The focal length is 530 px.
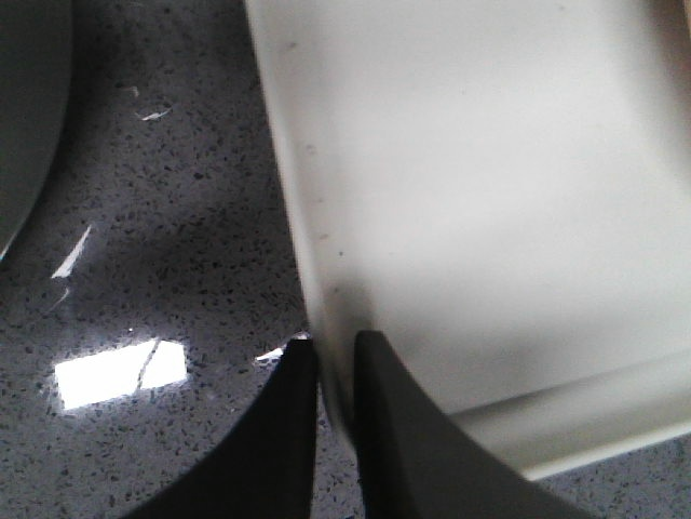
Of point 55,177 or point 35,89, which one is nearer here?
point 35,89

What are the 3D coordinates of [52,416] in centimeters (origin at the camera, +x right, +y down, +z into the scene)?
(-10.0, 6.4, 19.2)

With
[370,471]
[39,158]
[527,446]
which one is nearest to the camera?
[370,471]

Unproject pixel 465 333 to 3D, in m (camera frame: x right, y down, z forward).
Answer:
(0.035, 0.025, 0.138)

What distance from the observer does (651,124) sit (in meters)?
0.154

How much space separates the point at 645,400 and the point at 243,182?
145 mm

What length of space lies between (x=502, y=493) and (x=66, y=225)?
0.176 metres

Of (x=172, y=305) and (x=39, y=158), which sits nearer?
(x=39, y=158)

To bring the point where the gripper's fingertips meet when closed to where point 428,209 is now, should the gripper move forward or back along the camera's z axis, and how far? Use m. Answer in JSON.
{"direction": "forward", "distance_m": 0.019}

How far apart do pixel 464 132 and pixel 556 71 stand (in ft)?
0.109

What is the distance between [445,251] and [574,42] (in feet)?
0.236

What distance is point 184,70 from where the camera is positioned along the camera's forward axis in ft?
0.642

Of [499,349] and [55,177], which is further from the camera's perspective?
[55,177]

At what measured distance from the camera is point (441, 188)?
0.141 meters

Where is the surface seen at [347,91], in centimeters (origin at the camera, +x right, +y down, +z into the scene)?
(0.4, -3.8, 14.1)

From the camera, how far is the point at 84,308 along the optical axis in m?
0.193

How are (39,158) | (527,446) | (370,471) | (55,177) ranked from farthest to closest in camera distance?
1. (55,177)
2. (39,158)
3. (527,446)
4. (370,471)

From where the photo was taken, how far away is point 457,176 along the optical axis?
142 mm

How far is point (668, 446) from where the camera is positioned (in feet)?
0.752

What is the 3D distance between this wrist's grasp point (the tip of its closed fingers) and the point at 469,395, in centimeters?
4.0

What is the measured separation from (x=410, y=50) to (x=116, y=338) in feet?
0.466

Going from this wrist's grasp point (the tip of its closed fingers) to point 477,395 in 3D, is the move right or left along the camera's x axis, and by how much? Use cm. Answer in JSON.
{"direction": "right", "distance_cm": 3.7}

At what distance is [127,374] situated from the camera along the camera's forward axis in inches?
7.70

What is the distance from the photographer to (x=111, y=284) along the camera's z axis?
7.63 inches

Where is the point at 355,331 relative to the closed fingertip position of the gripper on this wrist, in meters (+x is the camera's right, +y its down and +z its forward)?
(0.006, -0.006, 0.013)

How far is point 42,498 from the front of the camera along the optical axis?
0.628 feet

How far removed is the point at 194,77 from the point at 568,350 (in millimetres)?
154
